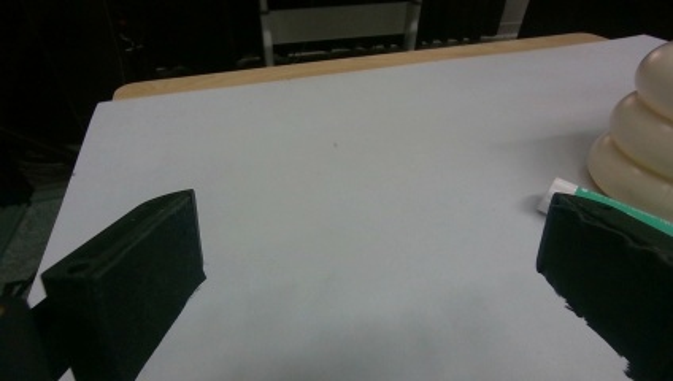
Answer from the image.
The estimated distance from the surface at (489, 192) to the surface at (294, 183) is 14.6cm.
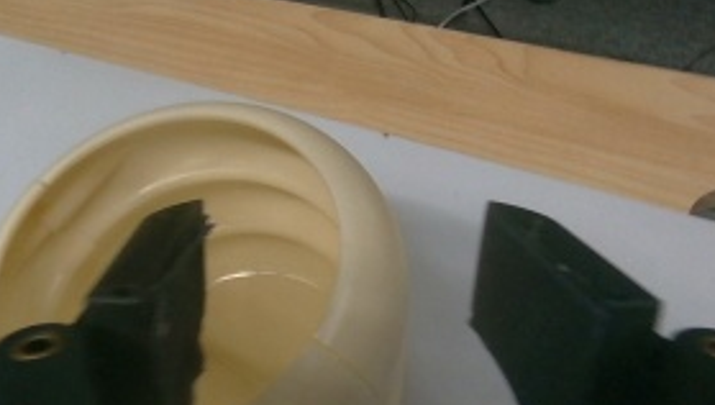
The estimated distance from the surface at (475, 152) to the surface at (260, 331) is 13.8cm.
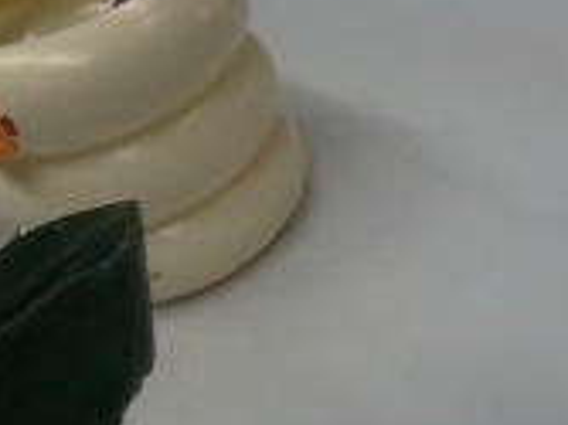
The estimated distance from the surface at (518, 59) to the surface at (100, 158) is 18.6cm.
